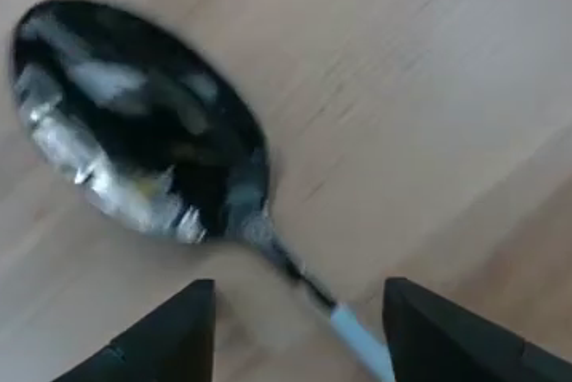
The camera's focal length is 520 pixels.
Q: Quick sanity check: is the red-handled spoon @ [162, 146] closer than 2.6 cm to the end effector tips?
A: no
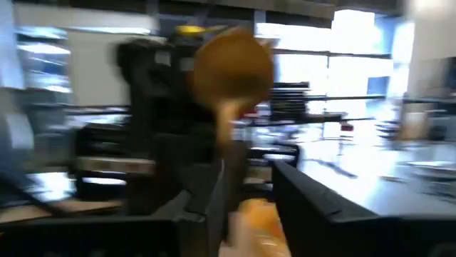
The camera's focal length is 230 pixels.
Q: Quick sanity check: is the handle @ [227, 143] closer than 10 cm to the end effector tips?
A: yes
